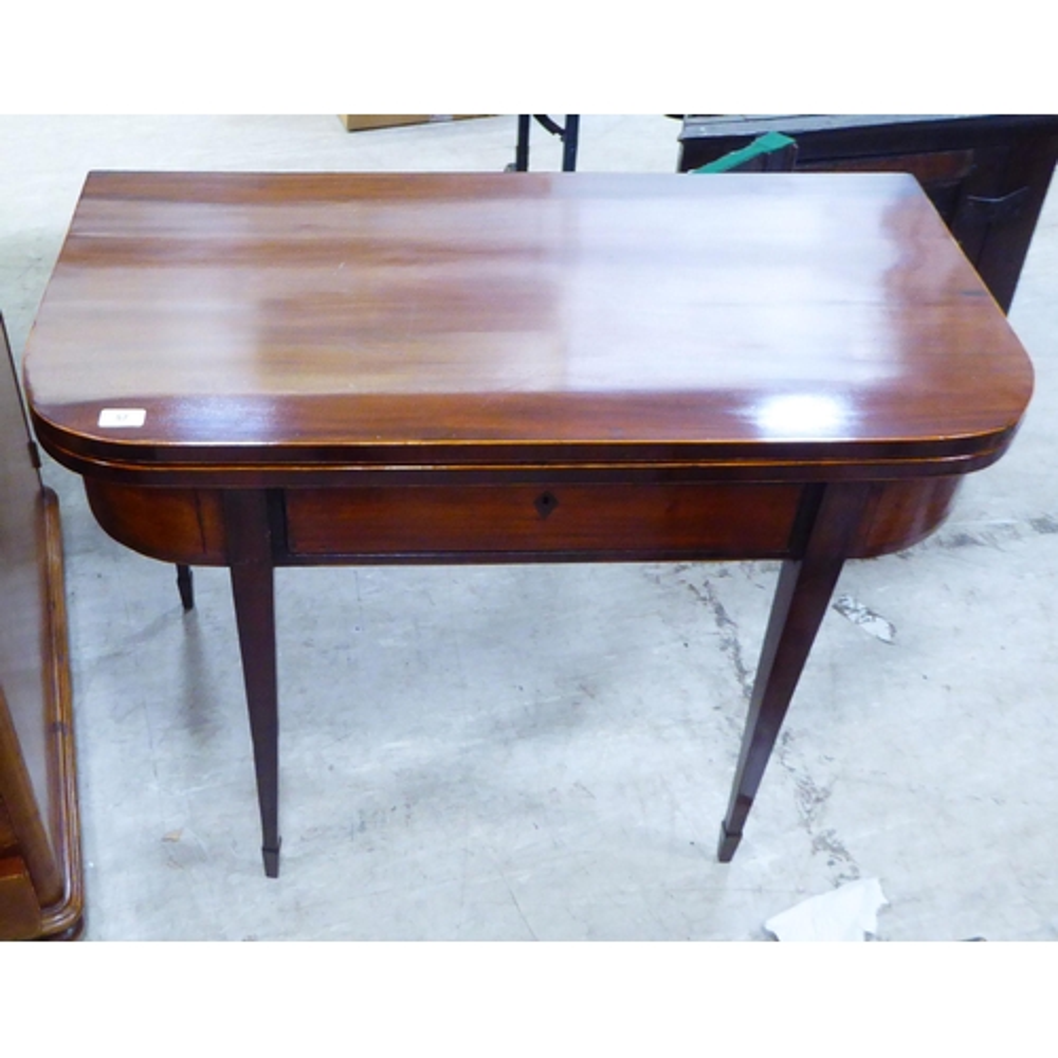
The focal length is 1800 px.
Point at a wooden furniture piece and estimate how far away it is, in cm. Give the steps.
Pixel: (517, 386)
Edges: (26, 369), (1025, 394)
Apparent span = sqrt((1025 - 26)^2 + (394 - 369)^2) = 999 px
Actual span ≈ 101.7 cm
Distance = focal length * actual span / apparent span = 1800 * 101.7 / 999 = 183.2 cm
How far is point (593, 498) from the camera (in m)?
1.801
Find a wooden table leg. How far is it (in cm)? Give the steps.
Pixel: (259, 648)
Edges: (246, 491), (276, 877)
Apparent span = sqrt((276 - 246)^2 + (877 - 491)^2) = 387 px
Actual span ≈ 40.4 cm
Distance = focal length * actual span / apparent span = 1800 * 40.4 / 387 = 187.9 cm
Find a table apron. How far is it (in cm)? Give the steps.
Pixel: (517, 521)
Edges: (98, 521), (949, 508)
Apparent span = sqrt((949 - 98)^2 + (521 - 508)^2) = 851 px
Actual span ≈ 86.2 cm
Distance = focal length * actual span / apparent span = 1800 * 86.2 / 851 = 182.3 cm
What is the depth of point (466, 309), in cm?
188.0
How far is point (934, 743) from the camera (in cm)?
243.9
